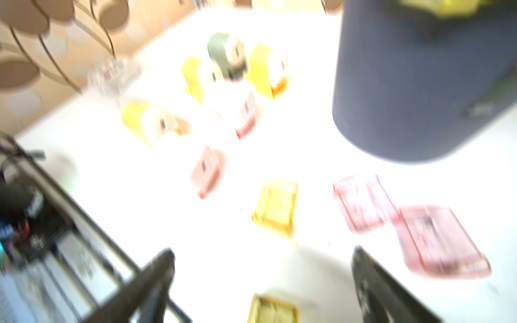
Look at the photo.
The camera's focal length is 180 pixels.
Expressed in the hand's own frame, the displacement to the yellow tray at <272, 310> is 0.009 meters right, 0.128 meters down and 0.040 meters forward.
